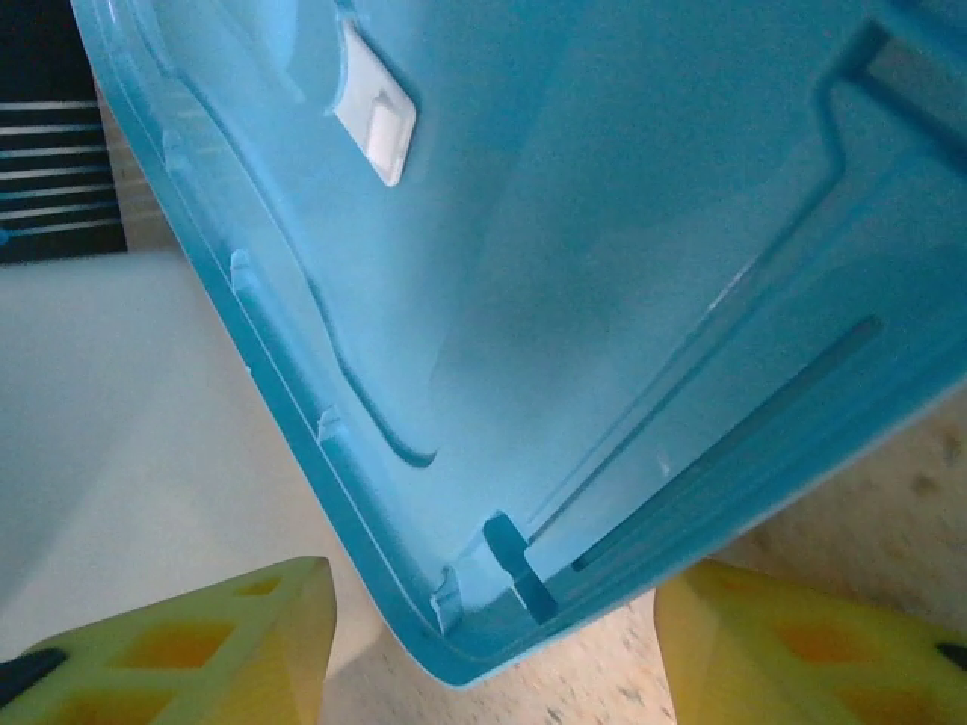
lateral gap from the fingertips to the blue lid ... right 0.012m
the blue lid vert. offset from the tool axis, wrist cam ... up 0.043m
the blue lid distance along gripper axis ... 0.023m
